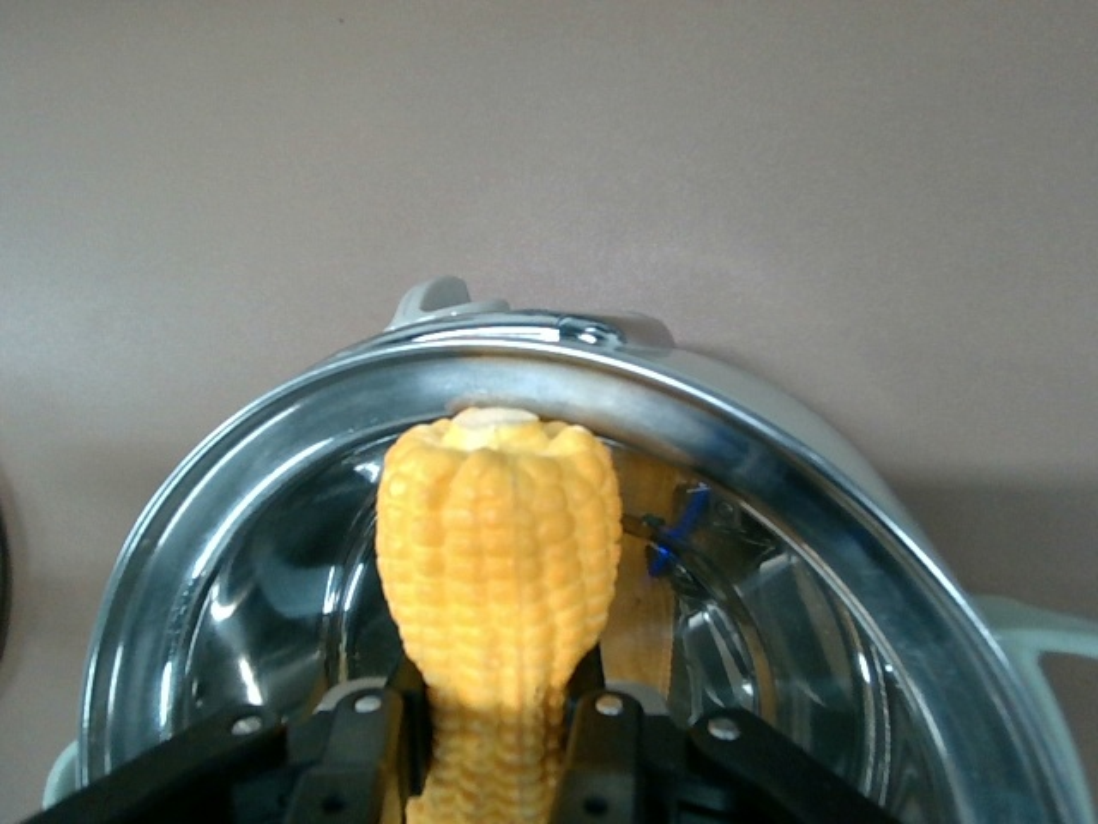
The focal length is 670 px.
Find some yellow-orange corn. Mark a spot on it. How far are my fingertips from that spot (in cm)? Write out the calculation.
Where the fingertips would meet: at (509, 656), depth ≈ 16.4 cm
Yellow-orange corn: at (498, 550), depth ≈ 12.1 cm
Ahead = object depth − fingertip depth = 12.1 − 16.4 = -4.3 cm
Right of the fingertips ≈ 0.1 cm
Down from the fingertips ≈ -3.5 cm
Straight-line distance = √(ahead² + right² + down²) = √((-4.3)² + 0.1² + (-3.5)²) = 5.5 cm
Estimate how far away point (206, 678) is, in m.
0.18
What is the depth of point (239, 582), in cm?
17.5
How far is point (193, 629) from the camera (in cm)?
17.4
